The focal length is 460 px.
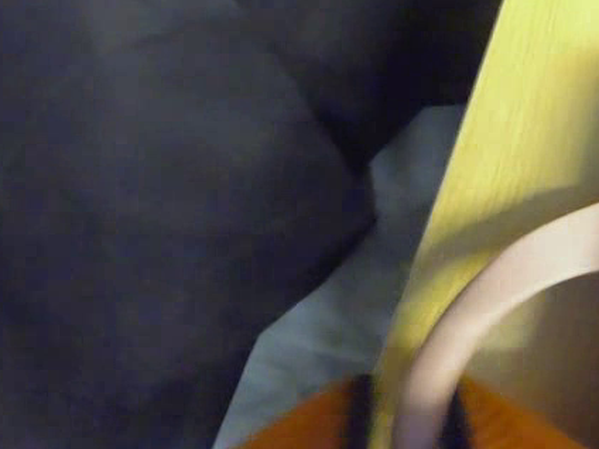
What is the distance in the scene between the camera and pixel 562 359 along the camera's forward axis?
0.143m

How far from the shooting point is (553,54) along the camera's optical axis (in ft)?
0.545

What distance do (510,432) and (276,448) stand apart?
0.204 feet

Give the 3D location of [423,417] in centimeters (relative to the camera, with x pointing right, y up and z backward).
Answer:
(3.3, -6.6, -12.2)

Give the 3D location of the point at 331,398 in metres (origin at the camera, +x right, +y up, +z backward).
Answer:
(0.007, -0.062, -0.135)

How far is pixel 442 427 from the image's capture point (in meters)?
0.121

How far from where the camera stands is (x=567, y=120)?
15.9 centimetres

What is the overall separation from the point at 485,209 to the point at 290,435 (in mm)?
113

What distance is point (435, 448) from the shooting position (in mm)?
119

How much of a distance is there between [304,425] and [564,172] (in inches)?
5.51

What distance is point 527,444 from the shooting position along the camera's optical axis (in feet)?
0.312

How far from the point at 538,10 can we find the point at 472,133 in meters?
0.086

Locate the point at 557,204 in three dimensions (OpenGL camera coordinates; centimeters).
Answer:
(9.7, 0.8, -15.4)

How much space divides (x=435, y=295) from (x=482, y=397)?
1.85 inches

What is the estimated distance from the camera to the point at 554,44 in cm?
16.7

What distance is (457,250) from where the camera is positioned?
15.9 centimetres

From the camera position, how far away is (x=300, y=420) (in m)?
0.122
